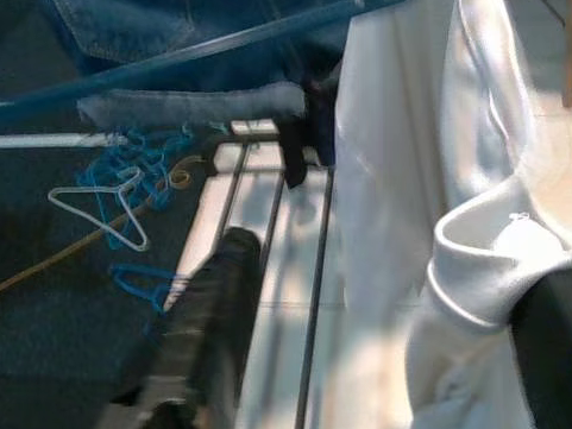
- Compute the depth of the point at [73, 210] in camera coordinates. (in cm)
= 128.8
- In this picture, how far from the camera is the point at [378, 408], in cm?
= 85.5
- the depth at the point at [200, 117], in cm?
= 49.5
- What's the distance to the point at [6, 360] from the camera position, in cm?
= 104.4
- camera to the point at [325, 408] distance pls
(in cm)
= 87.4
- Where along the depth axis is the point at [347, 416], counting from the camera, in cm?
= 85.7
